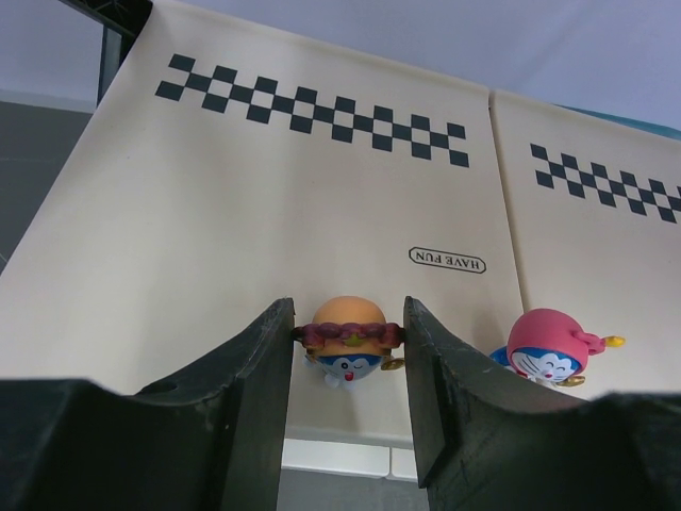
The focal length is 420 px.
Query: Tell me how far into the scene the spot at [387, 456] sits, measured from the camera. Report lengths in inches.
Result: The camera is 13.9 inches from the spot at [387, 456].
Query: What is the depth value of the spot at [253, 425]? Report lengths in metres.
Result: It's about 0.087 metres away.
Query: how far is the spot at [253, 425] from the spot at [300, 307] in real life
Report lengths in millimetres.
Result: That's roughly 96 millimetres.
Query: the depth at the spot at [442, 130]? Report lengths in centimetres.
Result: Roughly 26.6 centimetres from the viewpoint.
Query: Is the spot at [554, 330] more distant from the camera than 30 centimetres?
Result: no
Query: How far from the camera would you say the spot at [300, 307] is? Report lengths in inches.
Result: 7.2 inches, roughly.
